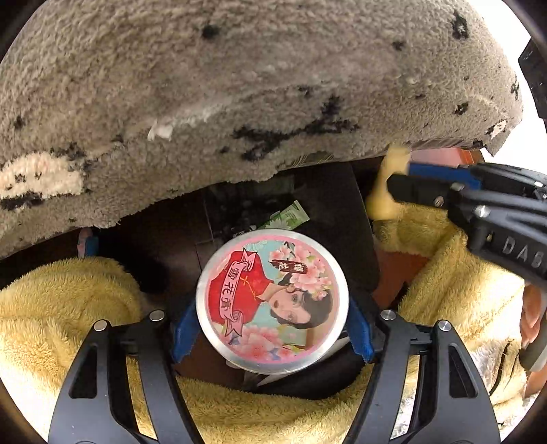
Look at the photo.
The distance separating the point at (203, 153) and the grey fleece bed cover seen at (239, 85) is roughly 5.4 centimetres.
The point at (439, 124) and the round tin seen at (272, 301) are 25.1 centimetres apart.
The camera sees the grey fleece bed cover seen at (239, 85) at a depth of 8.3 centimetres.
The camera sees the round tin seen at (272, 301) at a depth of 8.1 centimetres.
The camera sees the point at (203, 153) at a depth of 12.4 centimetres.
